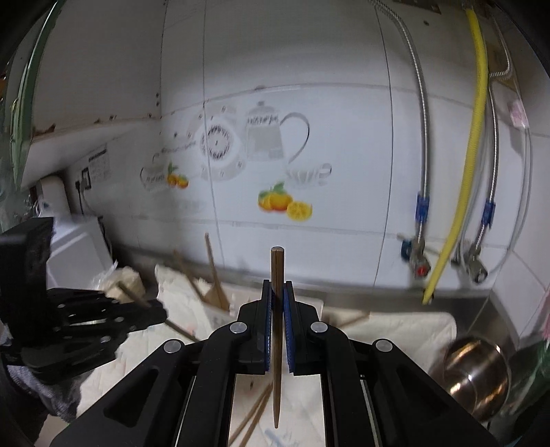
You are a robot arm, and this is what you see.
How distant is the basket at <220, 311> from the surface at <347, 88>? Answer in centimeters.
40.1 cm
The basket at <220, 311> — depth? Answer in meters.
0.307 m
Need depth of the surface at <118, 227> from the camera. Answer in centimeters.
59.1 cm
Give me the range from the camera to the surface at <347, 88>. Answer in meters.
0.257 m
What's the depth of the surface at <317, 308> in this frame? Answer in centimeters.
30.9 cm
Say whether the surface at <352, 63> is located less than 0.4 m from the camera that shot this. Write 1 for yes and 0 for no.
1
